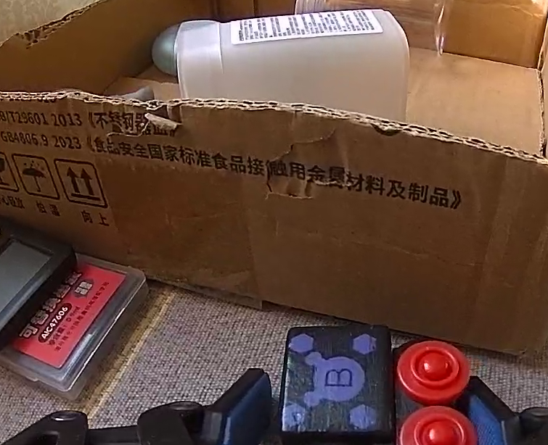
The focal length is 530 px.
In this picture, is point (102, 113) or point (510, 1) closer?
point (102, 113)

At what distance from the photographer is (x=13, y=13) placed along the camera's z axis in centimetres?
43.5

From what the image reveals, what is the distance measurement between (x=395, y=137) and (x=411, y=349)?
0.05 meters

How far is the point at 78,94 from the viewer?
164mm

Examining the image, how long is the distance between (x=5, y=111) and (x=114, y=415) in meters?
0.11

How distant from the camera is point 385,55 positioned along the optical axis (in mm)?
188

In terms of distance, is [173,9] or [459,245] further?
[173,9]

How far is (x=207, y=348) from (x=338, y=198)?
7.4 cm

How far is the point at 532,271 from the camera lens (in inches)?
5.38

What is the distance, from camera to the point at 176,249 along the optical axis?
188mm

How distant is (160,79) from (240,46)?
149mm

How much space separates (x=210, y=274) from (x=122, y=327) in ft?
0.13

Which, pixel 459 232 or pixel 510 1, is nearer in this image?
pixel 459 232

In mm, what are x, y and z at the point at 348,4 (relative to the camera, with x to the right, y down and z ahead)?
(42, -136, 316)

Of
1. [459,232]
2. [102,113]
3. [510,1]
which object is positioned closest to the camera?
[459,232]

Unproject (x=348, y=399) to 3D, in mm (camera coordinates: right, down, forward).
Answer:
(17, 42, 122)

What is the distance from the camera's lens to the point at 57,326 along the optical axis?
0.18 metres

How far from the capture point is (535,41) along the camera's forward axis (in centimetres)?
31.7

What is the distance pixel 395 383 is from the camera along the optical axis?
127 mm

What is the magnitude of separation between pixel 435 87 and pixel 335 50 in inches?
5.48

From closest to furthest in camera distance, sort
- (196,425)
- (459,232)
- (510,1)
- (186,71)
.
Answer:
(196,425) → (459,232) → (186,71) → (510,1)

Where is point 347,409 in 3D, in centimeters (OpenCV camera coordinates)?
(1.6, 4.3, 12.0)

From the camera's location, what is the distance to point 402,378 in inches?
4.89
